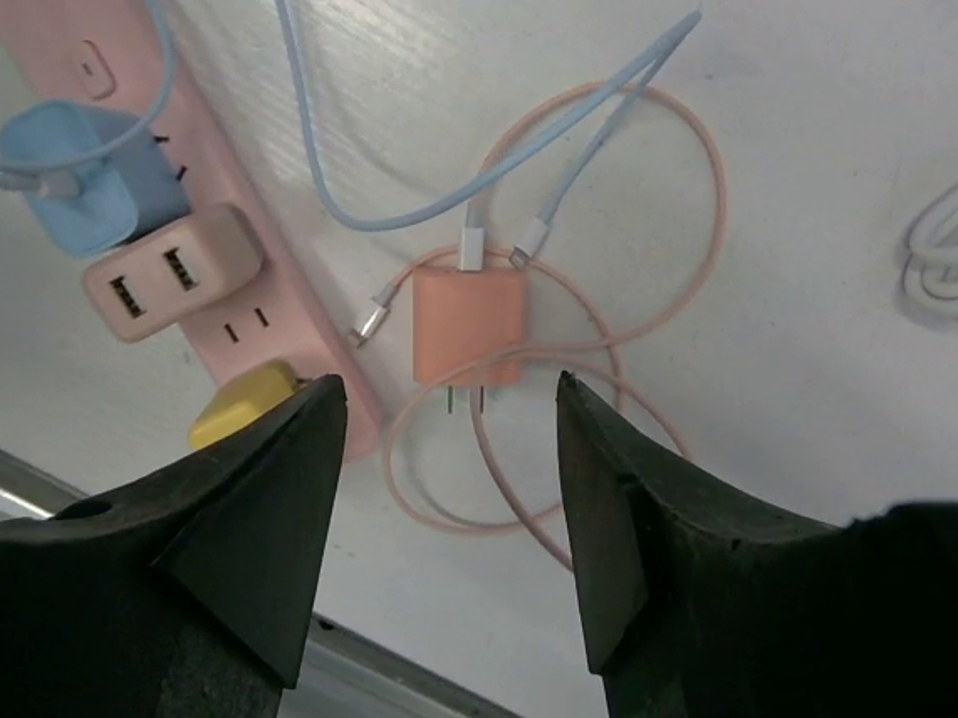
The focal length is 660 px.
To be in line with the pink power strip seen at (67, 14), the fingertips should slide 0.129 metres to the left.
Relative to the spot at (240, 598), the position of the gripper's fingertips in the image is higher.
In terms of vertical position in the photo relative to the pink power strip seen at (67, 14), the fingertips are further down.
